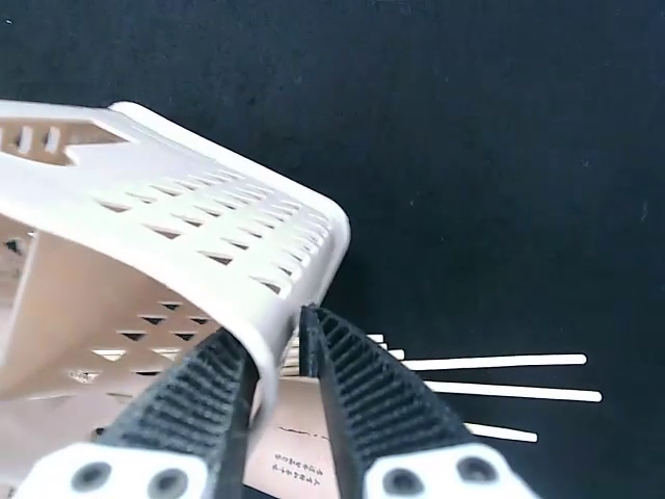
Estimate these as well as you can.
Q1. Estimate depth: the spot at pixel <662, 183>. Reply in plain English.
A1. I'd say 28.6 cm.

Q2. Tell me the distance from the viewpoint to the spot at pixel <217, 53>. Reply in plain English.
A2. The camera is 28.7 cm from the spot at pixel <217, 53>.

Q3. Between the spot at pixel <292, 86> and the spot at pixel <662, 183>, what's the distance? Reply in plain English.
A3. Best guess: 23.2 cm.

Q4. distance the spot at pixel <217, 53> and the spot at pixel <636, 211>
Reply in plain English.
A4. Estimated: 27.0 cm.

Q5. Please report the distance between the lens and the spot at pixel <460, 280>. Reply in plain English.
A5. The spot at pixel <460, 280> sits about 28.5 cm away.

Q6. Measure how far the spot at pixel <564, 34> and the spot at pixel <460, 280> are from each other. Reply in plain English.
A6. Looks like 16.2 cm.

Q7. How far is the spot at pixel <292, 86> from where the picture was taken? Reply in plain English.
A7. It's roughly 28.7 cm from the lens.

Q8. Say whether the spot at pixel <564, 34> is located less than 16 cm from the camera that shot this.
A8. no

